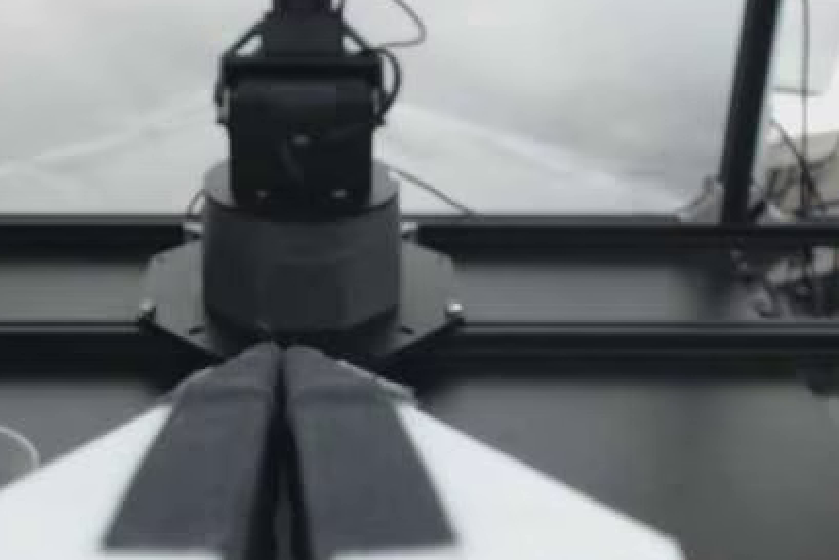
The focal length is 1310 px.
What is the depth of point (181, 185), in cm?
102.2
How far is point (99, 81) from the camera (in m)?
0.987
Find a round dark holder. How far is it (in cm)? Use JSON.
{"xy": [337, 284], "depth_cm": 76.5}
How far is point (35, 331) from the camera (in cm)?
78.1
